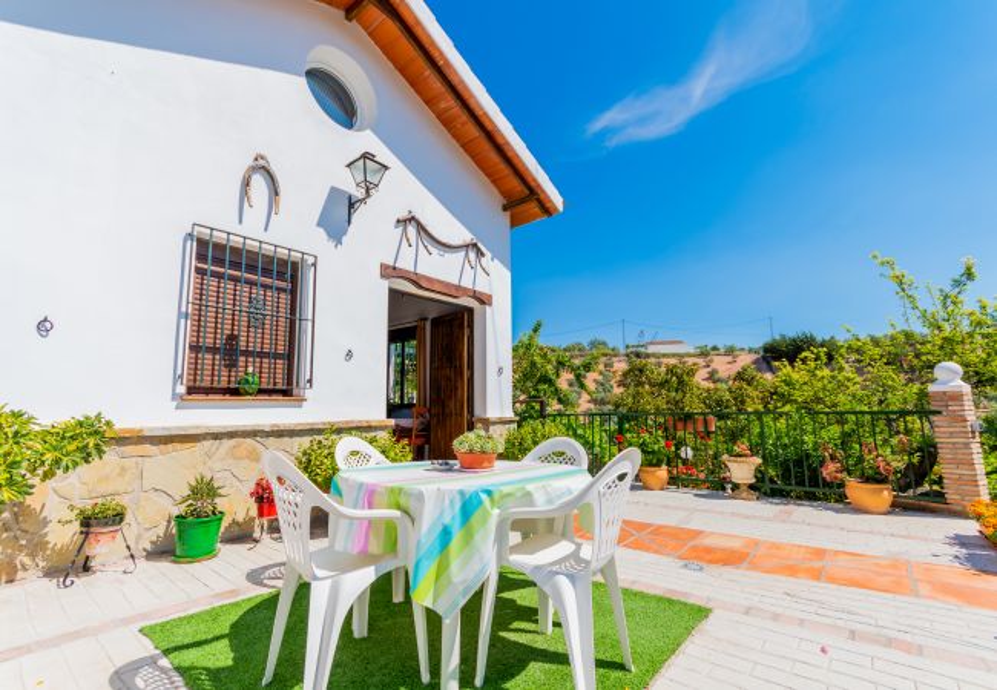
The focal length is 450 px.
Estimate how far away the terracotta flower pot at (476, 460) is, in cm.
241.8
